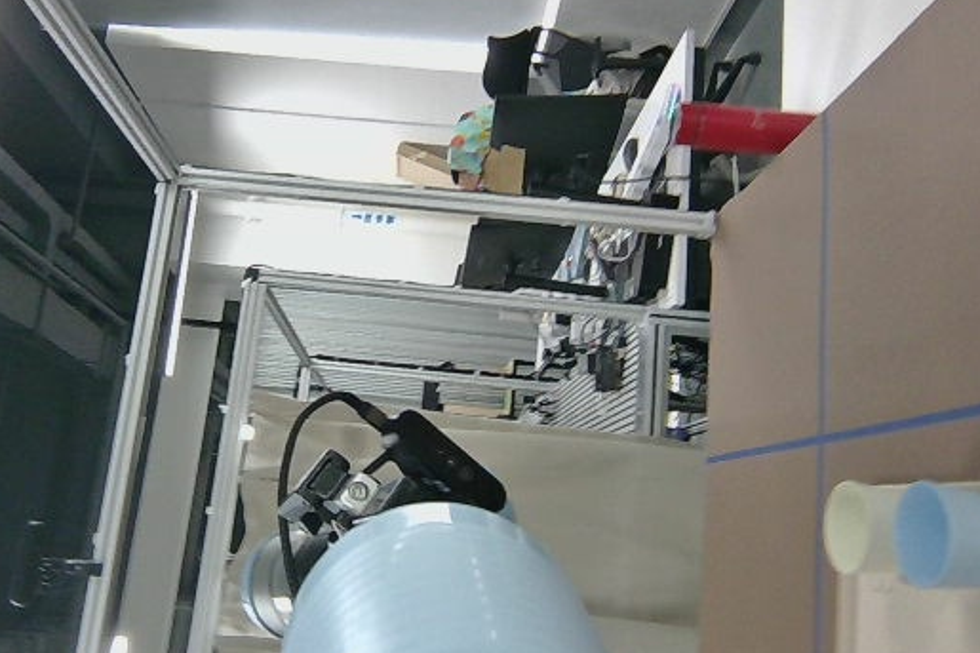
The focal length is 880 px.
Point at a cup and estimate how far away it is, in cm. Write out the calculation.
Position in the image: (946, 530)
Opposite edges: (946, 484), (946, 587)
Apparent span = 587 - 484 = 103 px
True span ≈ 7.2 cm
Distance = focal length × true span / apparent span = 880 × 7.2 / 103 = 61.5 cm
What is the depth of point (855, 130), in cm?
99.1
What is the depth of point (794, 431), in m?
1.075
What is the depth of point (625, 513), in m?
1.935
